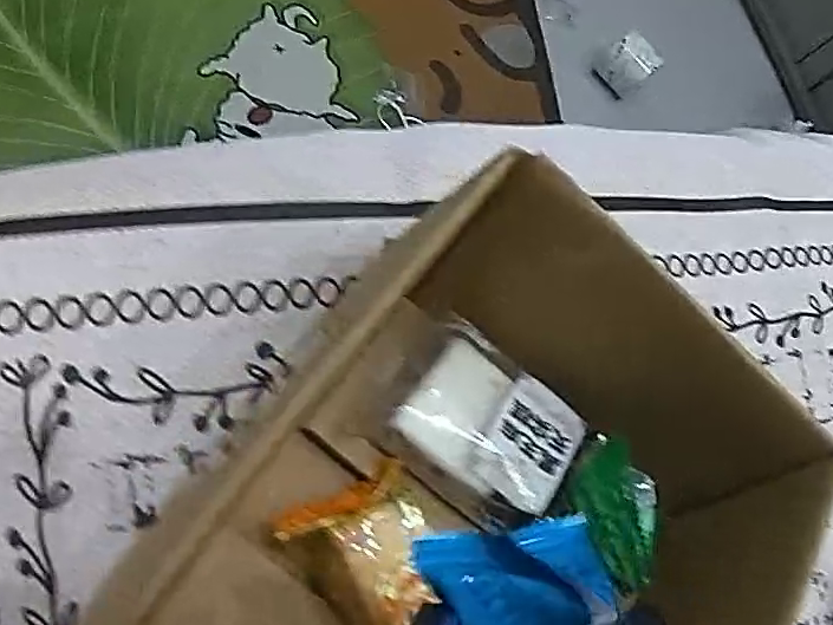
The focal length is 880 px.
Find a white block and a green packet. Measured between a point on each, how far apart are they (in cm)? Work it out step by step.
White block: pixel (475, 414), depth: about 29.6 cm
Green packet: pixel (616, 506), depth: about 29.7 cm
Gap across the image: about 5.7 cm
Depth gap = 29.7 - 29.6 = 0.1 cm
Distance = sqrt(gap across the image^2 + depth gap^2) = sqrt(5.7^2 + 0.1^2) = 5.7 cm
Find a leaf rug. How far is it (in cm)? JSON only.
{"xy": [108, 8], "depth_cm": 77.0}
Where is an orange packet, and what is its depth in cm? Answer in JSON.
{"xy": [368, 560], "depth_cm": 26.3}
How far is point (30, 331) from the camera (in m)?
0.246
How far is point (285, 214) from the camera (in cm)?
30.9
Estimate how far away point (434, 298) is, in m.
0.317
